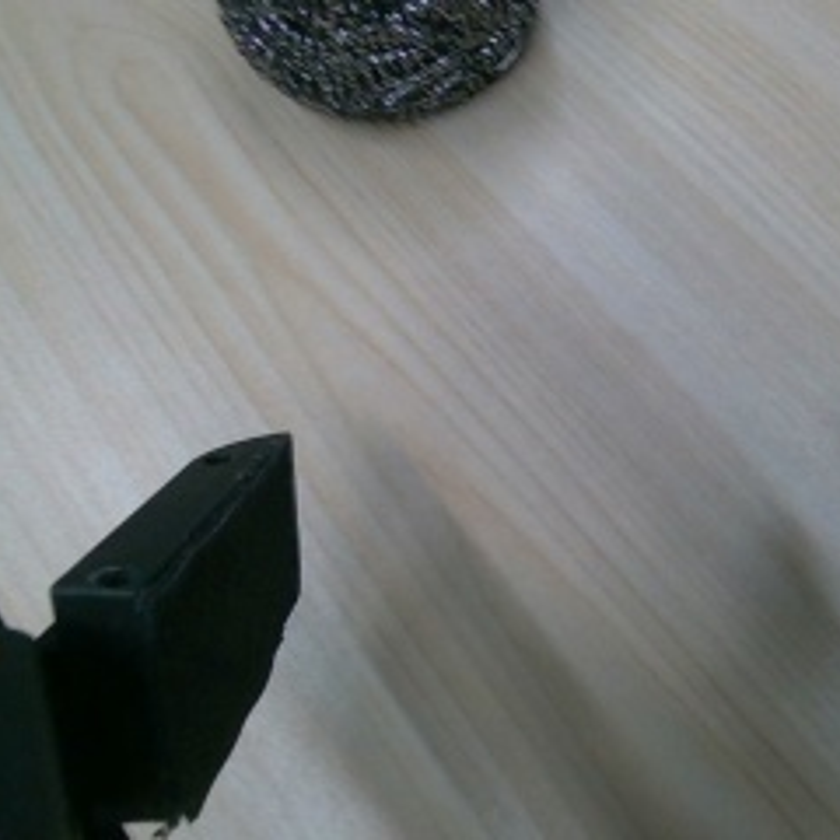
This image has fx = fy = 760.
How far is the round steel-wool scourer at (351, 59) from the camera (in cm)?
13.2
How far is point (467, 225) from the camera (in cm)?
13.3
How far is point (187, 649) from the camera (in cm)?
6.4
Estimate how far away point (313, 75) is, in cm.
12.8
